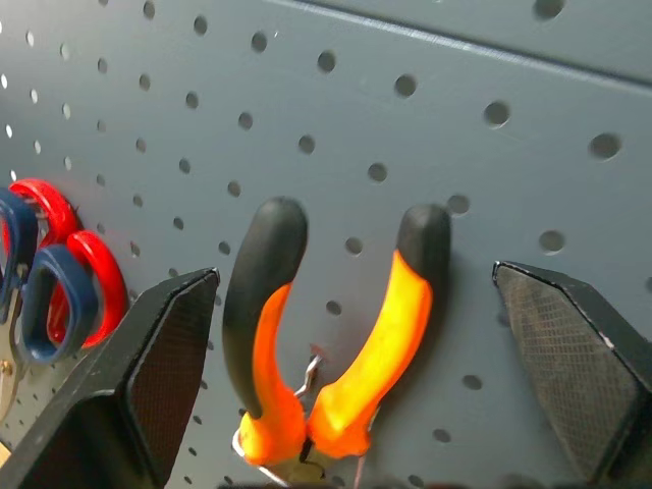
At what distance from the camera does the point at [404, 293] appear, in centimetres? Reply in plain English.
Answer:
The estimated depth of the point at [404, 293] from the camera is 10.4 cm.
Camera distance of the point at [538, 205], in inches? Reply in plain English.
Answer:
Looking through the camera, the point at [538, 205] is about 3.9 in away.
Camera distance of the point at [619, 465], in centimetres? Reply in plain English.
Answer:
The point at [619, 465] appears at a camera distance of 6.3 cm.
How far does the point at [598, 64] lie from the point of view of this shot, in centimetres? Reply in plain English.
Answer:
Seen from the camera, the point at [598, 64] lies at a depth of 8.5 cm.
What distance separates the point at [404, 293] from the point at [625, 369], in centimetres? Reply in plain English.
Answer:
The point at [625, 369] lies at a distance from the point at [404, 293] of about 5.0 cm.
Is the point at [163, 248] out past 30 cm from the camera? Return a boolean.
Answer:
False
